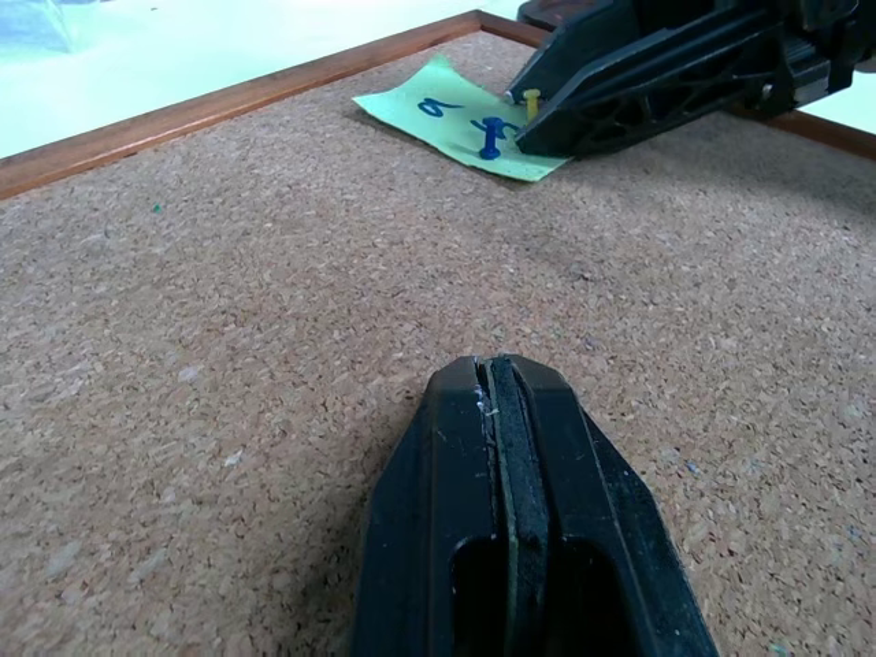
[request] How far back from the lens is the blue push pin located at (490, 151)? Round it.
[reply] 7 inches
